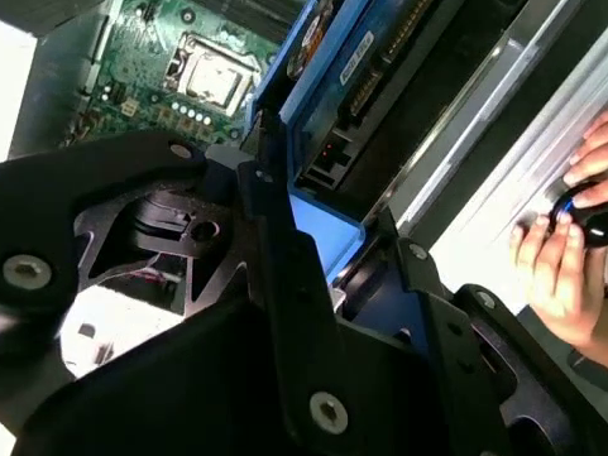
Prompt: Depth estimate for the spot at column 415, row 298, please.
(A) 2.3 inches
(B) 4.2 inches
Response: (B)

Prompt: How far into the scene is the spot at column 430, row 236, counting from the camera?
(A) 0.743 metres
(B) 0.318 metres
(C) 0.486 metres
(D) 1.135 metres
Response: (B)

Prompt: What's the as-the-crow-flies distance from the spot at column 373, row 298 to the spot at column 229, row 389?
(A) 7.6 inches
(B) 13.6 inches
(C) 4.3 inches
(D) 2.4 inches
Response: (D)

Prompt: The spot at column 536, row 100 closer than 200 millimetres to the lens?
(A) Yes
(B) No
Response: (B)

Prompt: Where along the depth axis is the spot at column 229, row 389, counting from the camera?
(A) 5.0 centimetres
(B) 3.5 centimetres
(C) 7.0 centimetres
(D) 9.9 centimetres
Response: (C)

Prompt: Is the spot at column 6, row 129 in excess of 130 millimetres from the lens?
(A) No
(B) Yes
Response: (B)

